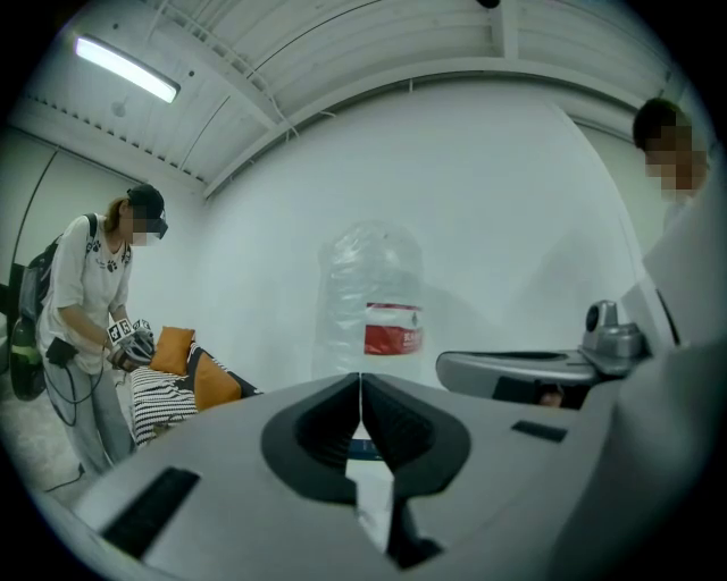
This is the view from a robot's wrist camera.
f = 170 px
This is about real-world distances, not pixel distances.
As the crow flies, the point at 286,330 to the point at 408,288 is 67cm.
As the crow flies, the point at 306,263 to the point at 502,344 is 86cm.
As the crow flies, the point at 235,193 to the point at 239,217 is 54cm.
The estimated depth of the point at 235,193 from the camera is 150cm.
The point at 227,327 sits 104cm from the camera.
